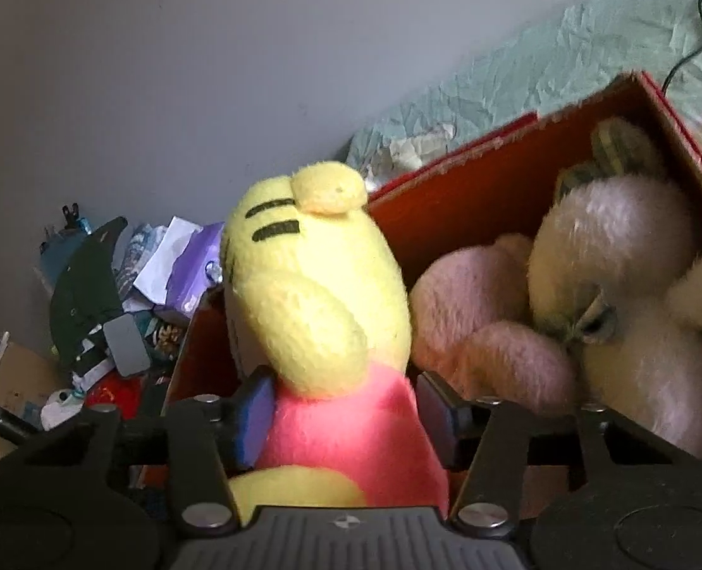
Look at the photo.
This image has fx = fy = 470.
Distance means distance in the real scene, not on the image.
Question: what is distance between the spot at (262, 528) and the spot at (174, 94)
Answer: ~27.6 in

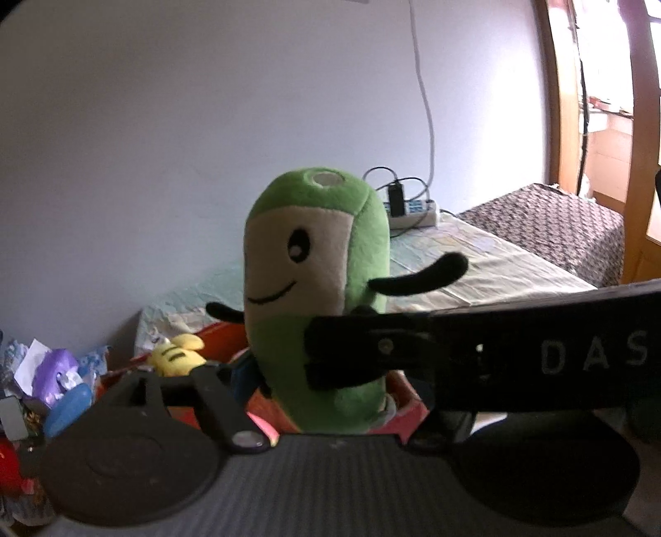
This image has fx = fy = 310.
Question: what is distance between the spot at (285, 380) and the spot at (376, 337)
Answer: ~1.8 in

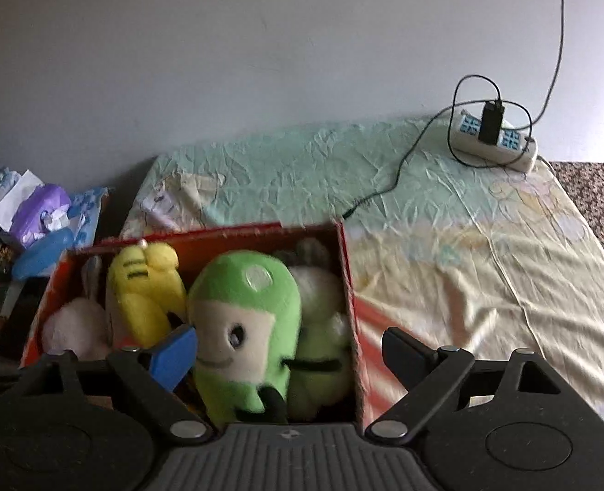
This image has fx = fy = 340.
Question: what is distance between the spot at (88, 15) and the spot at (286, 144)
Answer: ~18.1 in

